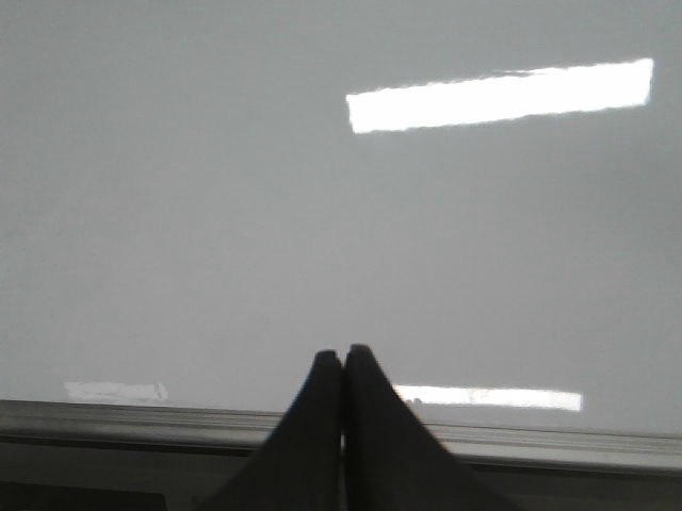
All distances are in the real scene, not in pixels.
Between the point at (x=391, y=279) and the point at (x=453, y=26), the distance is 183mm.
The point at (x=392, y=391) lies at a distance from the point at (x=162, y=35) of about 397mm.
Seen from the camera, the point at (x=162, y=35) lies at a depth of 409mm.
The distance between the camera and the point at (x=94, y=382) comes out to 335mm.
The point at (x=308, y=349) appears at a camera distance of 318mm.
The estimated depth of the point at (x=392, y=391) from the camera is 93mm.
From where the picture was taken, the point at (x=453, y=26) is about 363mm away.
